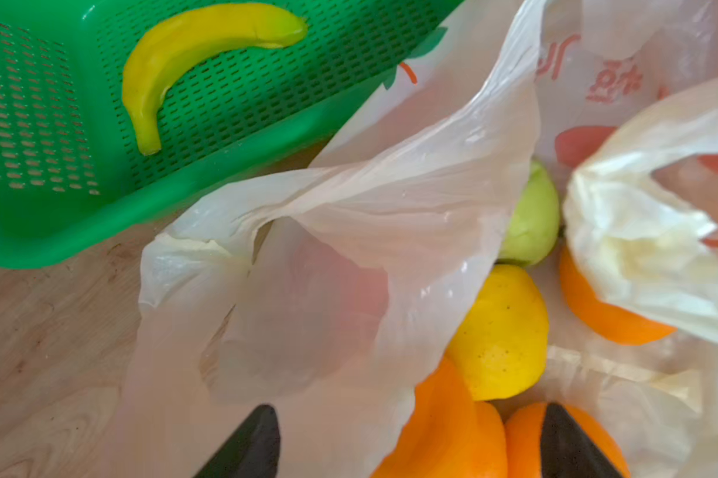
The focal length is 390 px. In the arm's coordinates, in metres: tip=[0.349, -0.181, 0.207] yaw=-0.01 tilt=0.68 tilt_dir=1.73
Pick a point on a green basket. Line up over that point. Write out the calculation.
Green basket: pixel (17, 232)
Spot straight below the gripper: (438, 335)
Error right in the image ≈ -0.246 m
Error up in the image ≈ 0.061 m
Image right, in the arm's axes = (cos(yaw), sin(yaw)) = (cos(-0.01), sin(-0.01)) = (1.000, -0.010)
Image up, in the arm's axes = (-sin(yaw), cos(yaw)) = (0.010, 1.000)
Move = error right × image right + error up × image up = -0.246 × (1.000, -0.010) + 0.061 × (0.010, 1.000) = (-0.245, 0.063) m
Target = tip + move = (0.349, -0.181) + (-0.245, 0.063) = (0.104, -0.118) m
Distance to move = √((-0.245)² + 0.063²) = 0.253 m
Lined up before the move (within 0.02 m)? 0.253 ≥ 0.02, so no
